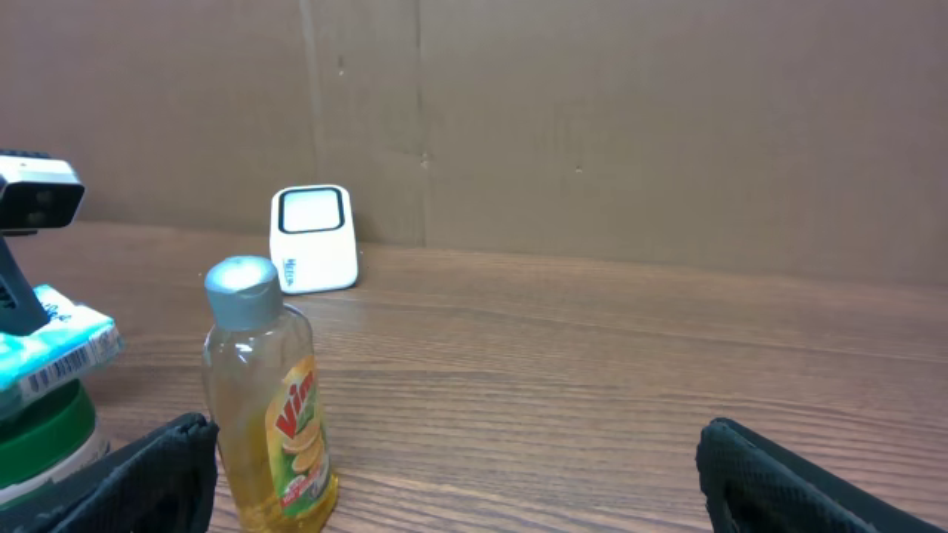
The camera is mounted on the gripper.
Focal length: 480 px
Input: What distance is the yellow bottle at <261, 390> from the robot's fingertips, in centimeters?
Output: about 16.5 centimeters
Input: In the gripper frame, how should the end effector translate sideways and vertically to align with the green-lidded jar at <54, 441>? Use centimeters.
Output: 18.7 centimeters left, 9.0 centimeters down
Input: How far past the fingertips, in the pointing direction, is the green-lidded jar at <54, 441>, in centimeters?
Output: about 8.8 centimeters
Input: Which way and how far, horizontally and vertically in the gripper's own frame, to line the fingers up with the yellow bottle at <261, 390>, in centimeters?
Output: 9.9 centimeters left, 7.6 centimeters down
